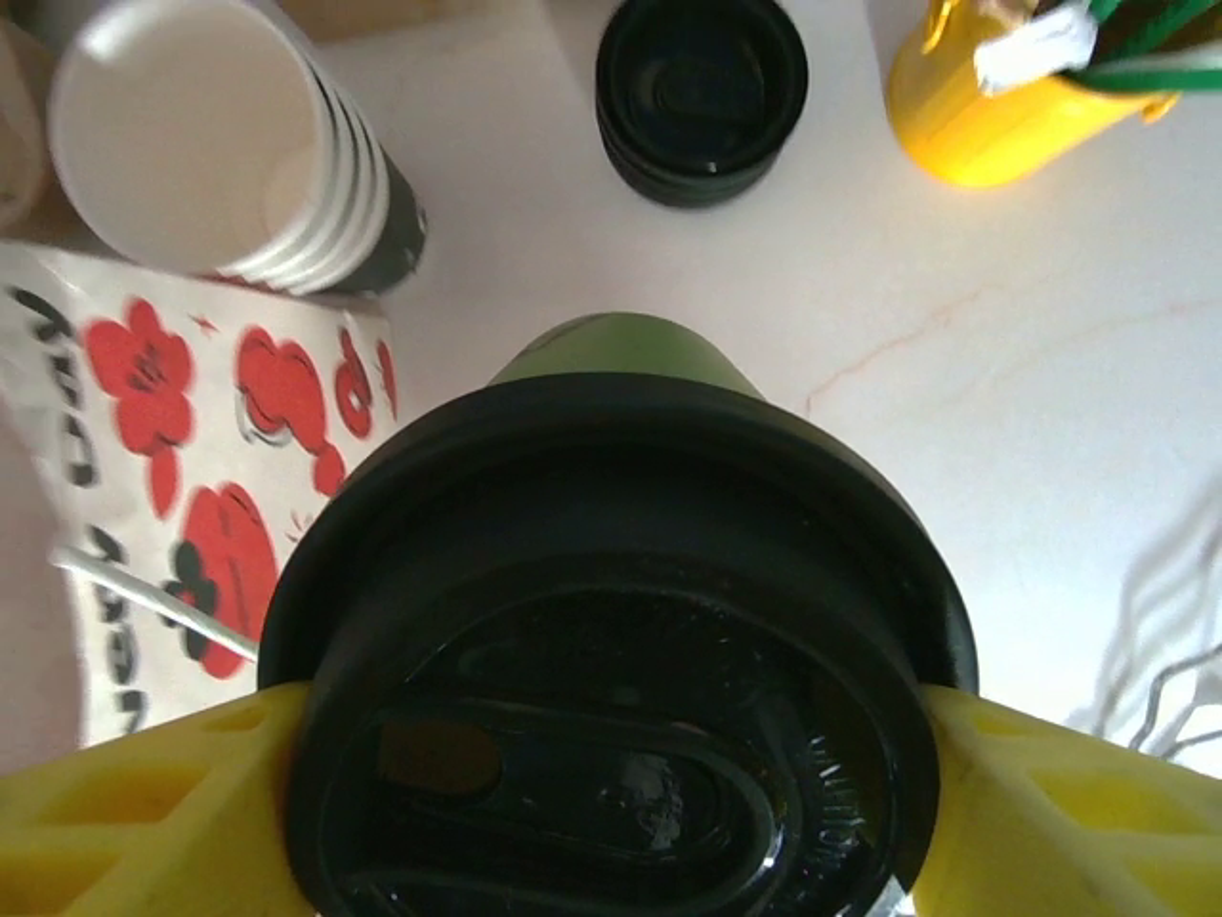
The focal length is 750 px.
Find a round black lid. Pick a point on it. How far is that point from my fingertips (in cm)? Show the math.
Where the fingertips would meet: pixel (618, 727), depth ≈ 9.4 cm
Round black lid: pixel (701, 77), depth ≈ 33.1 cm
Forward = object depth − fingertip depth = 33.1 − 9.4 = 23.7 cm
Right of the fingertips ≈ 4.0 cm
Down from the fingertips ≈ -20.2 cm
Straight-line distance = √(forward² + right² + down²) = √(23.7² + 4.0² + (-20.2)²) = 31.4 cm
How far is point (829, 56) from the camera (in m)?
0.368
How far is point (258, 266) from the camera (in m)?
0.241
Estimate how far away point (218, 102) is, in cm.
27.1
